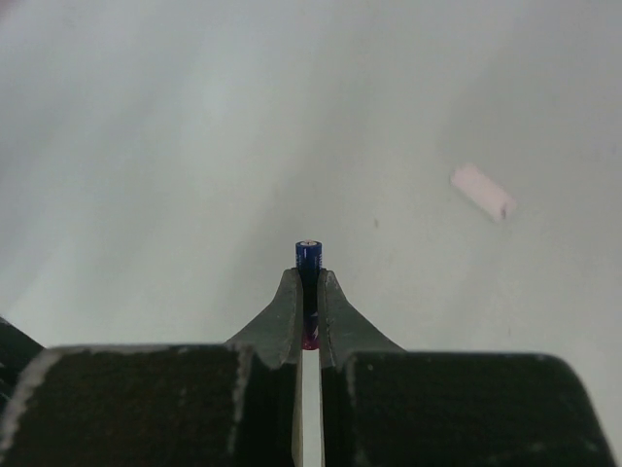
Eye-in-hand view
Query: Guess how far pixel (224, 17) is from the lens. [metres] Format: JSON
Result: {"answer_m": 0.448}
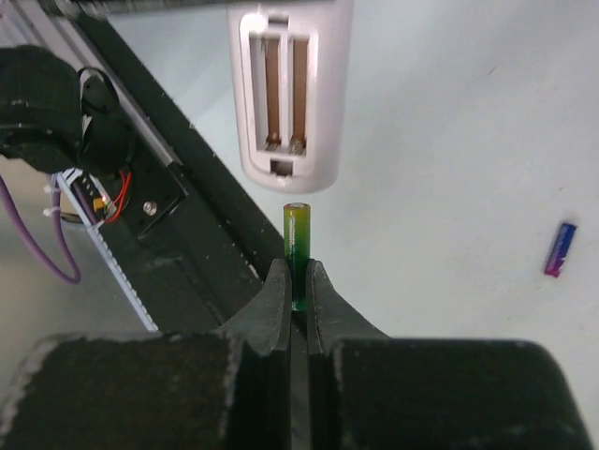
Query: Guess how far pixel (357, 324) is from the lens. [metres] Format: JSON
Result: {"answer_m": 0.083}
